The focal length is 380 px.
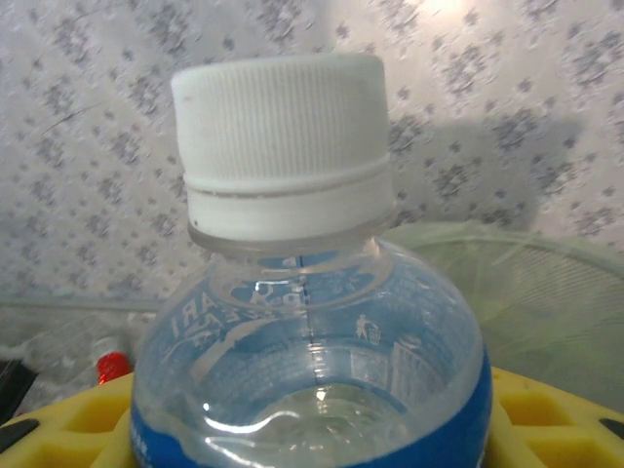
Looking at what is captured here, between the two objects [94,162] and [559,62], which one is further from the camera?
[94,162]

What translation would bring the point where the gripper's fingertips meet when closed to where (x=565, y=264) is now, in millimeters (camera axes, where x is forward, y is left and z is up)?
(187, -187, 13)

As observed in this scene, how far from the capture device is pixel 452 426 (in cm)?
6.1

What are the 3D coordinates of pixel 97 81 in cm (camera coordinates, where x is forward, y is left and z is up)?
(43.3, 24.7, 17.6)

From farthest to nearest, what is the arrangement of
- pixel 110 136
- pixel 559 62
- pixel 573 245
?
pixel 110 136, pixel 559 62, pixel 573 245

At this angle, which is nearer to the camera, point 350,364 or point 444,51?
point 350,364

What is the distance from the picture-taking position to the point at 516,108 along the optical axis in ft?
1.263

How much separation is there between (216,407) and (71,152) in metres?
0.553

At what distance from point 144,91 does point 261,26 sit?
0.526 ft

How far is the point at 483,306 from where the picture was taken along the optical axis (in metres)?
0.332

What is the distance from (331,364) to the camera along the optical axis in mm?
73

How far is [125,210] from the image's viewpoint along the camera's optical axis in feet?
1.845

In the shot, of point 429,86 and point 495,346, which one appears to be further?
point 429,86

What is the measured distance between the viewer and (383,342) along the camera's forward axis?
76 mm

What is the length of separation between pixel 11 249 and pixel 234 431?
798mm

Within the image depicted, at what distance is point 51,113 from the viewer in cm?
46.9

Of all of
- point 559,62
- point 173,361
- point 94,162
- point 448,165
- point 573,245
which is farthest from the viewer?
point 94,162

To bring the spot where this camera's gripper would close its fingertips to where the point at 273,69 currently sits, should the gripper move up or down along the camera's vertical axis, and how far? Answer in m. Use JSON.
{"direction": "up", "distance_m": 0.066}

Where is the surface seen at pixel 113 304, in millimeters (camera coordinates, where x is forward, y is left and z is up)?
(696, 367, -129)

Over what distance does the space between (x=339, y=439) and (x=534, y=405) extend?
3.6 cm

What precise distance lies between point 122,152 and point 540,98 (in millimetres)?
491

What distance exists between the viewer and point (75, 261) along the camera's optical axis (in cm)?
66.3

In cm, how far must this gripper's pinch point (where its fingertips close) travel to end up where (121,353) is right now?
57.3

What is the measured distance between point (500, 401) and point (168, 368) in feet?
0.203

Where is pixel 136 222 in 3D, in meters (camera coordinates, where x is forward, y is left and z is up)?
(0.576, 0.268, 0.018)

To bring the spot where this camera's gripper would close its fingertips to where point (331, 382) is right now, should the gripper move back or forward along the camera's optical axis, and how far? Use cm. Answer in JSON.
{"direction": "back", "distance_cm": 2.2}

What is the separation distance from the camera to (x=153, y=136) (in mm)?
471
